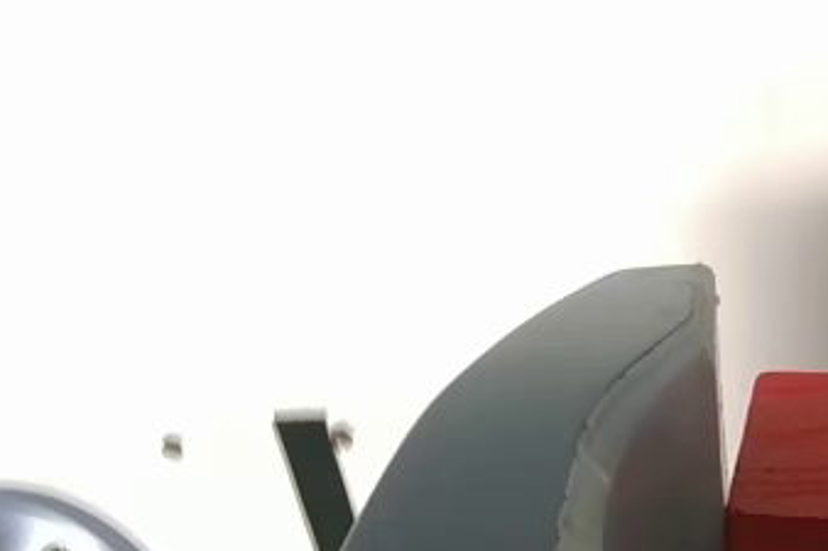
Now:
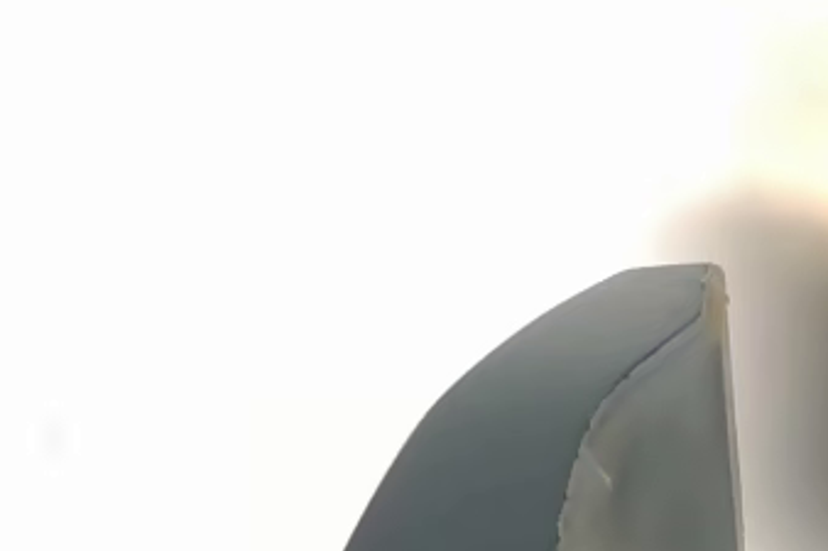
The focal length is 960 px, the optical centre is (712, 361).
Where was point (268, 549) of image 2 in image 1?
[386, 299]
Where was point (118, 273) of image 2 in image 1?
[216, 44]
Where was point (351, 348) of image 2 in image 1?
[429, 71]
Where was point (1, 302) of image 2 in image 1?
[120, 99]
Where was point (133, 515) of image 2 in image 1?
[262, 291]
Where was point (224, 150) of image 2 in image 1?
out of view
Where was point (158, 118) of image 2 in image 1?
out of view
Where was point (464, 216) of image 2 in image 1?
out of view
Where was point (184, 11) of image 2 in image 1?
out of view
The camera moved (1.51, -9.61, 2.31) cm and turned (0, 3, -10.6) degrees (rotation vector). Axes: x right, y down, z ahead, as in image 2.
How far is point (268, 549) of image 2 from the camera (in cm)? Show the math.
Same point in image 1: (386, 299)
Lens distortion: small
Corrected for the turn = (386, 299) rotated by (0, -3, 10.6) degrees = (347, 233)
Disparity in y = 233 - 549 = -316 px
Pixels from centre = 233 - 361 = -128 px
Depth = (focal length * move down - pixels from centre * move ahead) / disparity = (960 * (-9.61) - (-128) * 2.31) / (-316) = (-9225.6 - (-295.68)) / (-316) = -8929.92 / (-316) = 28.3 cm
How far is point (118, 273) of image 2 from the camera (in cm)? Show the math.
Same point in image 1: (216, 44)
Lens distortion: small
Corrected for the turn = (216, 44) rotated by (0, -3, 10.6) degrees = (220, -58)
Disparity in y = -58 - 273 = -331 px
Pixels from centre = -58 - 361 = -419 px
Depth = (focal length * move down - pixels from centre * move ahead) / disparity = (960 * (-9.61) - (-419) * 2.31) / (-331) = (-9225.6 - (-967.89)) / (-331) = -8257.71 / (-331) = 24.9 cm
